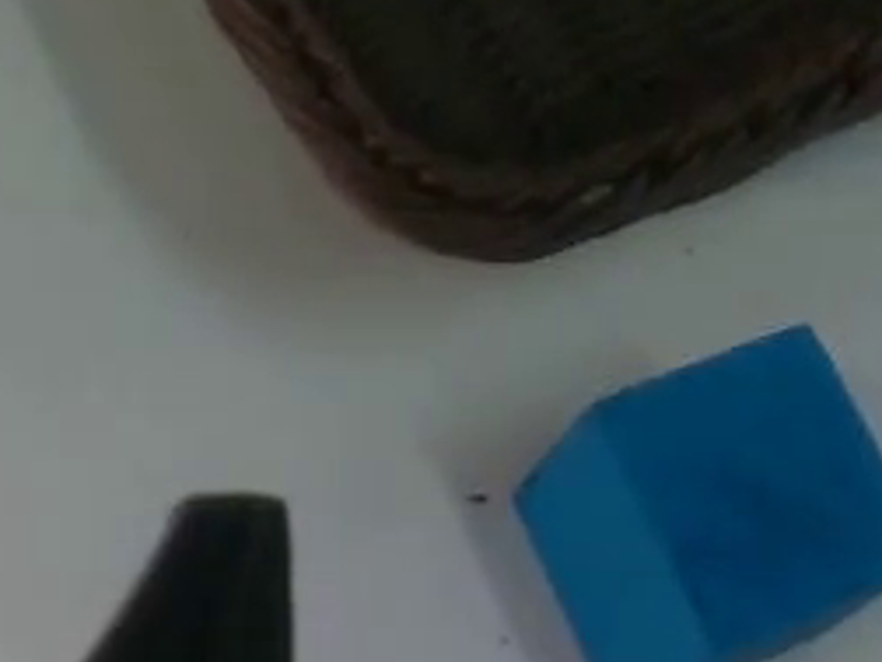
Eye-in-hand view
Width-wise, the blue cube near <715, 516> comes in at 6.7 cm.
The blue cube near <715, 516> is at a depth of 37.8 cm.
